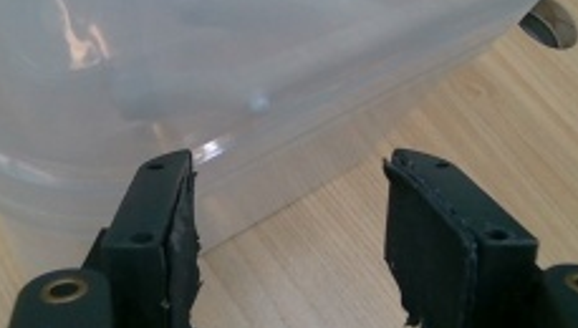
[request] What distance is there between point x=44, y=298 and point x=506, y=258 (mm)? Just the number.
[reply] 59
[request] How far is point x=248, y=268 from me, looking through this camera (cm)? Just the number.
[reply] 22.0
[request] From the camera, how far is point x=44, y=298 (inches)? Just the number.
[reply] 2.5
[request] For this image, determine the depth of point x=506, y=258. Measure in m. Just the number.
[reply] 0.074
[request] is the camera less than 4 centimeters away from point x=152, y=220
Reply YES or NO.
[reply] NO
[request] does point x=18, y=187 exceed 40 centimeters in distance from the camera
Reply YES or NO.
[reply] NO
